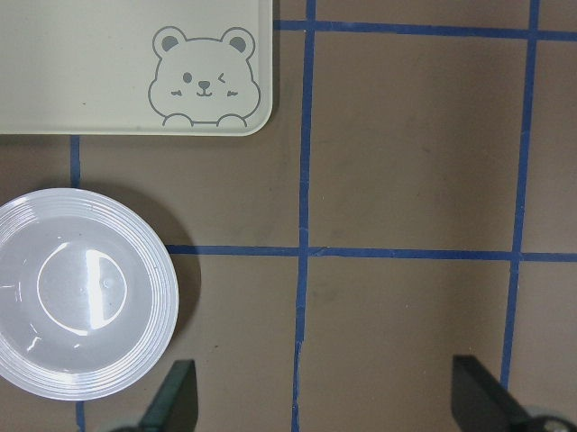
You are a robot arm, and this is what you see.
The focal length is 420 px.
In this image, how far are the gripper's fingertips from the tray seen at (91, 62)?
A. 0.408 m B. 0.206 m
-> A
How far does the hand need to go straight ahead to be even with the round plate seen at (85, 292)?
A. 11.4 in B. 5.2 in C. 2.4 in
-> A
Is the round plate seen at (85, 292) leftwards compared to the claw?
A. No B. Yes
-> B
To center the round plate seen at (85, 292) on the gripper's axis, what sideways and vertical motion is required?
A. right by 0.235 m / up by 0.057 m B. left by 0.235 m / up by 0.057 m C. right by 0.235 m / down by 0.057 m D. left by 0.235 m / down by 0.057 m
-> D
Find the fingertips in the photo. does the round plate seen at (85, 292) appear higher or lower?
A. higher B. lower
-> A
